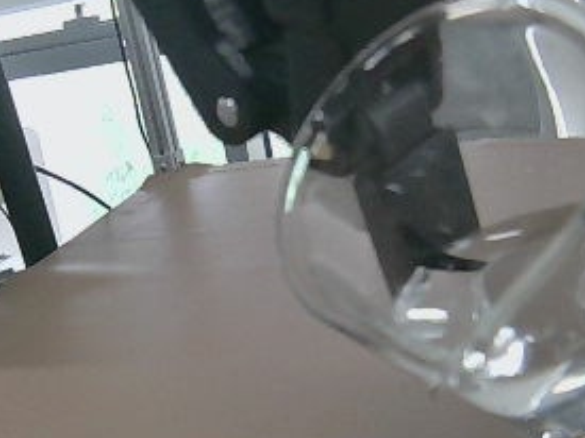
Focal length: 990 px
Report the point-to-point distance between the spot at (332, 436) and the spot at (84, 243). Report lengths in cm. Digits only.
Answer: 57.4
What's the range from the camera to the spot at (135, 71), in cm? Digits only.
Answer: 129.0
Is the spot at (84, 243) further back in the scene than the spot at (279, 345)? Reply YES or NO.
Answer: YES
